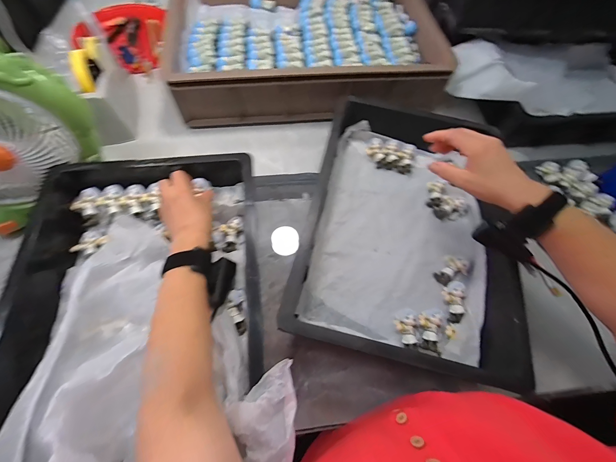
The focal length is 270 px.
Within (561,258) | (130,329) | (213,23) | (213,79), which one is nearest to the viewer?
(561,258)

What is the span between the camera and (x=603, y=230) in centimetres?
27.8

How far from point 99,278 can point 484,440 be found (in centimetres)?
45.9

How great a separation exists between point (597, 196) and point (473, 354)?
1.198 feet

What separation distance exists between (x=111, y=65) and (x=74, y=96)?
226mm

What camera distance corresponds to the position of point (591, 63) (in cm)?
56.9

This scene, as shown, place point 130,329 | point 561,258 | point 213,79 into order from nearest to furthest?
point 561,258
point 130,329
point 213,79

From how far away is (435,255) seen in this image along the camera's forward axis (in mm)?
453

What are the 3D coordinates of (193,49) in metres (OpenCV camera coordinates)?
(-0.239, -0.378, 0.564)

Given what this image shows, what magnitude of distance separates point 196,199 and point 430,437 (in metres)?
0.379

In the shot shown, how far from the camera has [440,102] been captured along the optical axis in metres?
0.619

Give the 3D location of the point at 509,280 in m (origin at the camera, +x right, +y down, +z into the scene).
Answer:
(0.263, 0.065, 0.353)

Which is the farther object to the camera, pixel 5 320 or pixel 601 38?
pixel 601 38

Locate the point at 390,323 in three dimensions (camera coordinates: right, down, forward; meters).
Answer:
(0.124, 0.139, 0.406)

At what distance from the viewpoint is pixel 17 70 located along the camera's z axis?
0.323 metres

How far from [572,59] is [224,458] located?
0.922 m

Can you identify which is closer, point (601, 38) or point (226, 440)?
point (226, 440)

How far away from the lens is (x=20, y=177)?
41.5 cm

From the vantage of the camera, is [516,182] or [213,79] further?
[213,79]

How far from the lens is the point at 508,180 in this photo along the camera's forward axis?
31.9 cm

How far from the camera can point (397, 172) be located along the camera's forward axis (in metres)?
0.542

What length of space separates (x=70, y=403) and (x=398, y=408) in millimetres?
339

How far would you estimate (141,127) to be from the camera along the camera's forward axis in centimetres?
55.7
